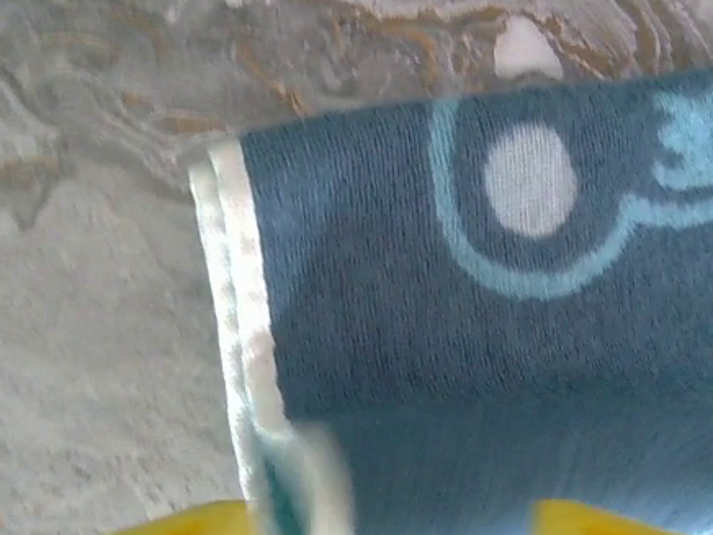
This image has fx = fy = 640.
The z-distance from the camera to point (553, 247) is 15.9 centimeters.
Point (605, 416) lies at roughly 16.1 centimeters from the camera.
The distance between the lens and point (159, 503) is 14.6 centimeters.
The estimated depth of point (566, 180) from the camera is 15.8 centimeters.
